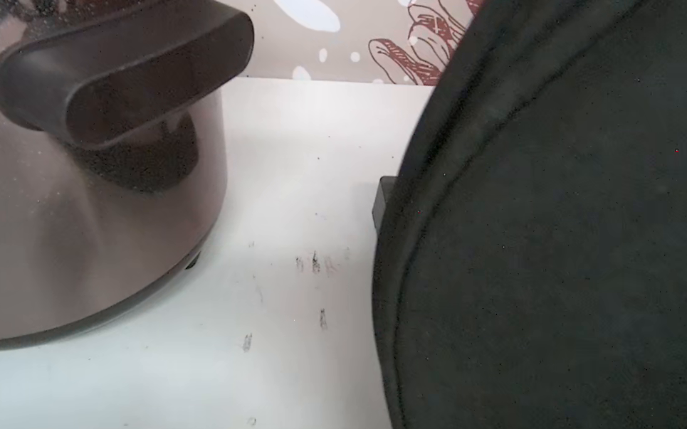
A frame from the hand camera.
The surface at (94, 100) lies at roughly 123 mm from the camera.
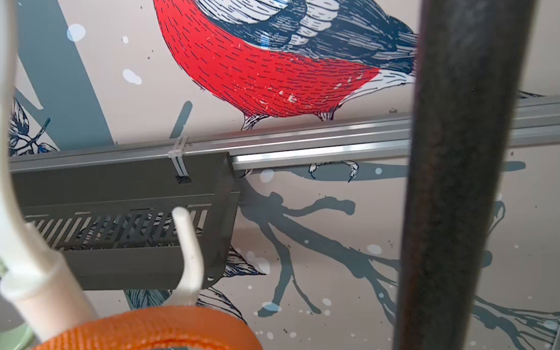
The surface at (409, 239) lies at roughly 70 mm from the camera.
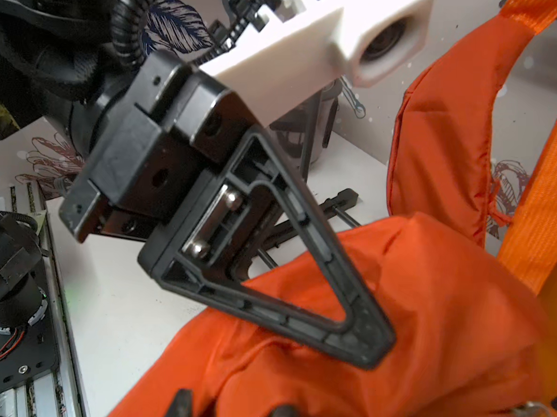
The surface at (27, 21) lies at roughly 118 mm from the camera.
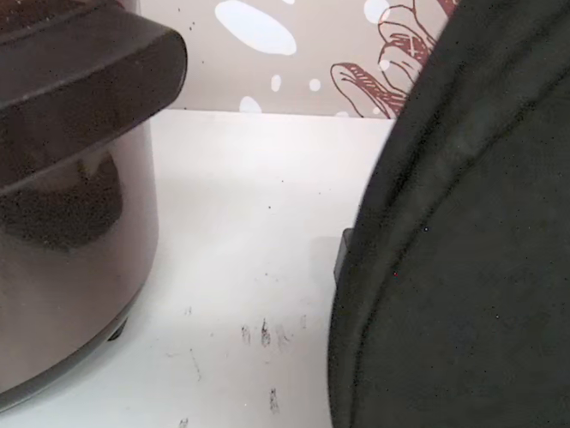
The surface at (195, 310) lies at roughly 281 mm from the camera.
